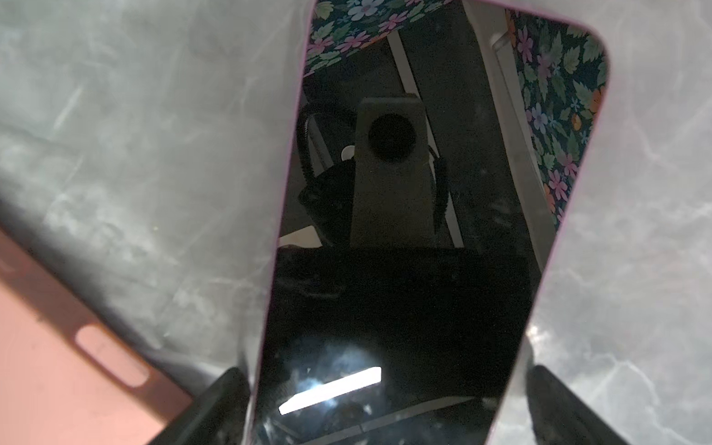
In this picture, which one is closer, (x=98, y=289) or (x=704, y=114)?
(x=704, y=114)

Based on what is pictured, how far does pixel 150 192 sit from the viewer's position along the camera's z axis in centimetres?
9.1

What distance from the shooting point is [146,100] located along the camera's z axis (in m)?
0.09

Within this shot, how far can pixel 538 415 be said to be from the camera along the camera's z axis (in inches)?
3.30

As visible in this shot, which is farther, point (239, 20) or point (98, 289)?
point (98, 289)

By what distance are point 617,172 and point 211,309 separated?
12.4 cm

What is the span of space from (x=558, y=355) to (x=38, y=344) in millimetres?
157

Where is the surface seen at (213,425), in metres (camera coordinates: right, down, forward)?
(-0.032, 0.043, 0.074)

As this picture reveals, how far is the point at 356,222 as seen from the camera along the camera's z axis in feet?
0.27

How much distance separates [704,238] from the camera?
8.0 centimetres

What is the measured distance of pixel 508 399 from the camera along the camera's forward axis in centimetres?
9.7

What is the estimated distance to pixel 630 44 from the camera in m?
0.07

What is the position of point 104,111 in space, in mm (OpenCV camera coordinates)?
(-67, -28, 87)

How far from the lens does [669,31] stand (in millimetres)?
69

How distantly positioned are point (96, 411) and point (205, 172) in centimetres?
8.3

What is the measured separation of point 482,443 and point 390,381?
0.093 feet

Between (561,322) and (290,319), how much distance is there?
0.263ft

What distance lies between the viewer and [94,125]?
0.289ft

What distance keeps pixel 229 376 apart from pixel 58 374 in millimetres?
60

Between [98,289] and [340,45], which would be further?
[98,289]

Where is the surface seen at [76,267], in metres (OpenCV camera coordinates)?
(-0.082, 0.012, 0.098)
